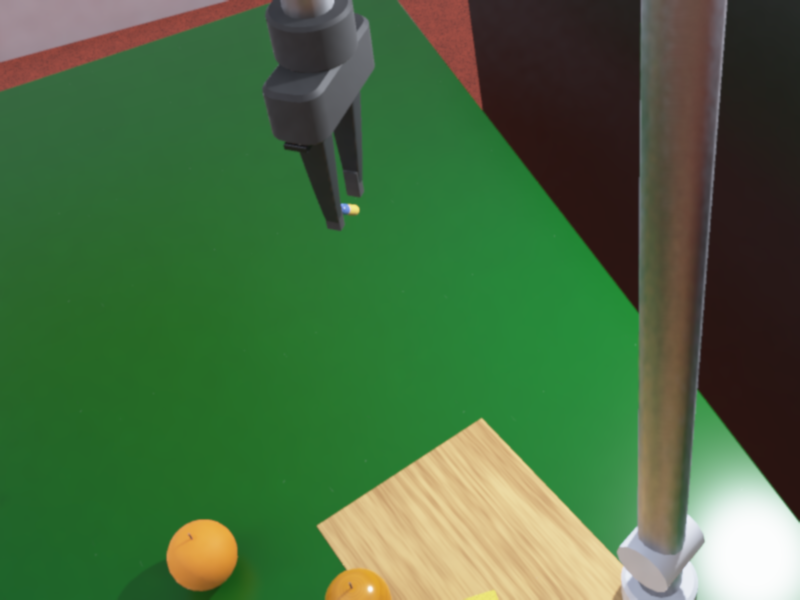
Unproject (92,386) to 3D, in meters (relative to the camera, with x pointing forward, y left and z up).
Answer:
(1.270, 0.417, -0.117)

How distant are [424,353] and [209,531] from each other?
0.361m

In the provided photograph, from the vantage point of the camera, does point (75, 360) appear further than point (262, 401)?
Yes

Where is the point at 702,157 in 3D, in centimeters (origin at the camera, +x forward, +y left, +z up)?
(52.6, -17.0, 8.0)

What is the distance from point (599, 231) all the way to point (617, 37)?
475mm

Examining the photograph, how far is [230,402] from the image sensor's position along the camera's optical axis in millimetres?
1206

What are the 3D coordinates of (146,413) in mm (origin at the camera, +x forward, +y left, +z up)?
(1218, 330, -148)

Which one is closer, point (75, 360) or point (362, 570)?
point (362, 570)

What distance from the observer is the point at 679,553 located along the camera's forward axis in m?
0.839

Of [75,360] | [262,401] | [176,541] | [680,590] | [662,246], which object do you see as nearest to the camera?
[662,246]

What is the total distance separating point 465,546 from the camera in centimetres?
100.4

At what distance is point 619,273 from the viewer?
71.01 inches

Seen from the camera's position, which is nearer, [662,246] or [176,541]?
[662,246]

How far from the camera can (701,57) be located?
0.478 m

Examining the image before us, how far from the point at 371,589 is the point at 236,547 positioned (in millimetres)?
177

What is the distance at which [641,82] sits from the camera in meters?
0.513

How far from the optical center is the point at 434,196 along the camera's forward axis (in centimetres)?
142.3

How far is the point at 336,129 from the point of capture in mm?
872

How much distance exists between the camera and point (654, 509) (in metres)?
0.786

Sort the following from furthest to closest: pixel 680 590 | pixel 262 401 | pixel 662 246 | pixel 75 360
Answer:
pixel 75 360 > pixel 262 401 > pixel 680 590 > pixel 662 246

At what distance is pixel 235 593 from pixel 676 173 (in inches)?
27.75

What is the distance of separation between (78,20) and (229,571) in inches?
123.72
